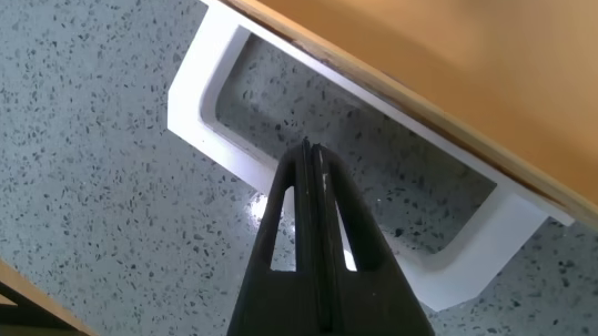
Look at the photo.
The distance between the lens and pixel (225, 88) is 18.3 cm.
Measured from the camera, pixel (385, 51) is 16.3 cm away.
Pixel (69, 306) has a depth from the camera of 21.6 cm.
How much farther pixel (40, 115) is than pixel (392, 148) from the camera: 3.4 cm.
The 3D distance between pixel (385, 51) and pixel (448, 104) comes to 3.6 cm.
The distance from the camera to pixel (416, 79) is 16.1 cm.
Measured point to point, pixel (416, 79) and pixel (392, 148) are 3.2 cm apart.
